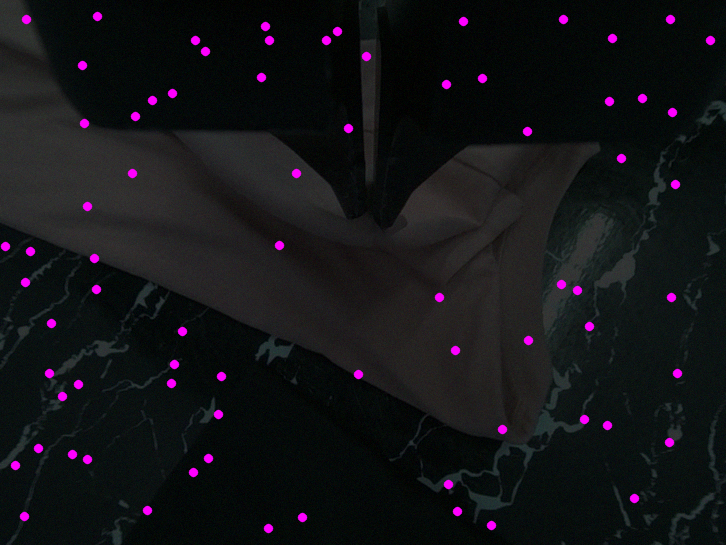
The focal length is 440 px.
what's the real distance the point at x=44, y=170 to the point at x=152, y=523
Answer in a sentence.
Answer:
It comes to 9.3 in.
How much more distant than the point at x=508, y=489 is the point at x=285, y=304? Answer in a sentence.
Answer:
Depth difference is 1.3 in.
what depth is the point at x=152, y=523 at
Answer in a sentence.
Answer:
The depth is 8.6 in.
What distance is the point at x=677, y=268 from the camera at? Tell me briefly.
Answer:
9.5 in.
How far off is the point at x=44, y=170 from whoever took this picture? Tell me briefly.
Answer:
11.7 in from the camera.
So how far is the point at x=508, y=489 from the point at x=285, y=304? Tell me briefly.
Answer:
Around 5.9 in.
